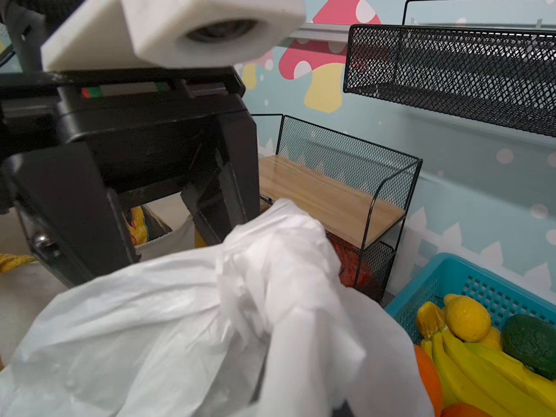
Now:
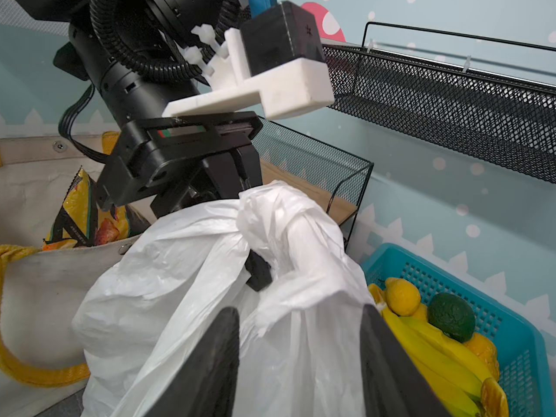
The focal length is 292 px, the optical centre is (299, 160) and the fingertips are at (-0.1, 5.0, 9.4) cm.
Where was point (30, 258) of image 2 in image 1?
[24, 269]
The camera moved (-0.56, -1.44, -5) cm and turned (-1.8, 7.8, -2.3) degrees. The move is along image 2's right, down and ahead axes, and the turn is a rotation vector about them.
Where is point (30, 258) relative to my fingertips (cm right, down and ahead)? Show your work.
Match in image 1: (24, 269)
Lens distortion: small
Without the rotation = (24, 269) rotated by (1.8, -7.8, 2.3) degrees = (-63, 261)
Disparity in x = -63 - 30 = -93 px
Pixels from centre = -63 - 299 = -362 px
Depth = (focal length * move right - pixels from centre * move ahead) / disparity = (292 * (-0.56) - (-362) * (-5)) / (-93) = (-163.52 - 1810) / (-93) = -1973.52 / (-93) = 21.2 cm
Right of the camera ~ -19.6 cm
Down from the camera ~ 6.7 cm
From the fingertips = (right, down, depth) - fingertips = (-19.6, 6.7, 21.2) - (-0.1, 5.0, 9.4) = (-19.5, 1.7, 11.8) cm
Would the fingertips close on that exact spot? no
